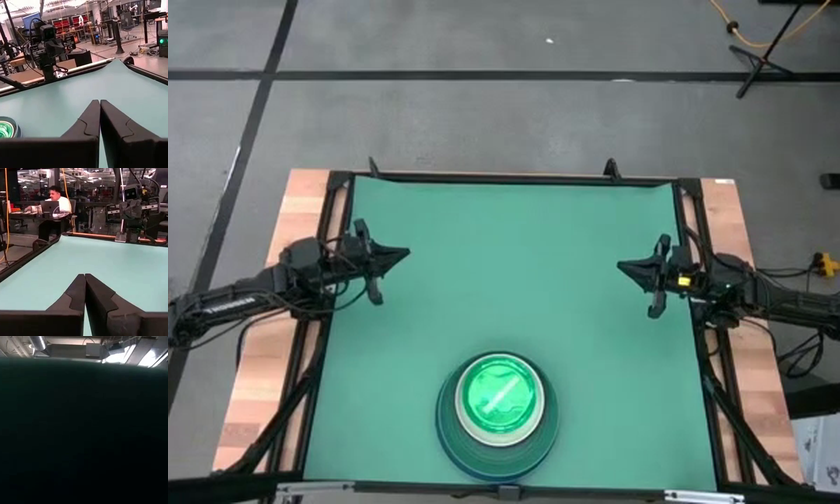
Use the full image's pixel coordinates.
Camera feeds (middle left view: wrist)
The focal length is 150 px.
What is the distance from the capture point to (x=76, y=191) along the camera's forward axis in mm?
3488

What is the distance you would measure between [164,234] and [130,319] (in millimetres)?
1151

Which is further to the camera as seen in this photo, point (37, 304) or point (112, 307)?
point (37, 304)

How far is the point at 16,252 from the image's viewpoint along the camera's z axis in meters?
2.837

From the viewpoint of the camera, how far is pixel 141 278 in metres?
0.475

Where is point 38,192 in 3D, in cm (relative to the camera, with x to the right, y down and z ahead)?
(-106.4, -139.2, 348.1)

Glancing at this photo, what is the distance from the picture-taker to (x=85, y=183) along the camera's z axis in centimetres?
342.8

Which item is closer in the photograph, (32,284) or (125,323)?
(125,323)

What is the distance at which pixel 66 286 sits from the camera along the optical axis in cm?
41.8

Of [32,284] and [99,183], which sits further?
[99,183]

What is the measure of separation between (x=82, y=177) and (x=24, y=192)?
142.0cm

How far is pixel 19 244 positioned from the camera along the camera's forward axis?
3276 millimetres

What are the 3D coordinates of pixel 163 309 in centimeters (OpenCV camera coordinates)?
(17.6, 12.9, 35.1)

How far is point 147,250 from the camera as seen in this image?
699 mm

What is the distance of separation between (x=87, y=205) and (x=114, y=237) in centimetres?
274.2

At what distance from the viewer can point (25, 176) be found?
11.175 ft

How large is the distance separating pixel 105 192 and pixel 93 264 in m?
3.235
